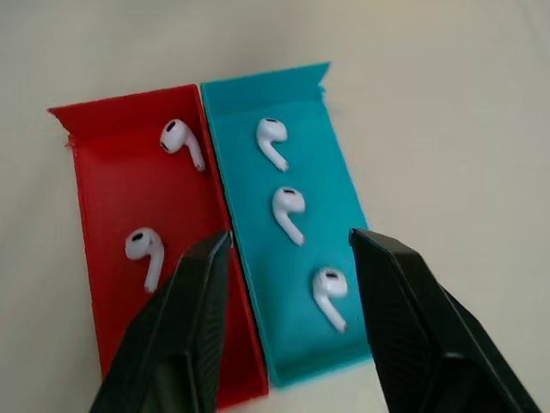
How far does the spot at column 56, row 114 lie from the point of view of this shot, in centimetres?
17.1cm, roughly.
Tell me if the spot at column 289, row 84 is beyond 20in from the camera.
no
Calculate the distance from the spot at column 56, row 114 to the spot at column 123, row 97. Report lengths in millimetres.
~34mm
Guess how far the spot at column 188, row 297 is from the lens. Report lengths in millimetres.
66mm from the camera.
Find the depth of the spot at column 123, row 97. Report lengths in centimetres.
I'd estimate 17.7cm.
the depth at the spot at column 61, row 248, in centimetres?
About 17.8cm from the camera.
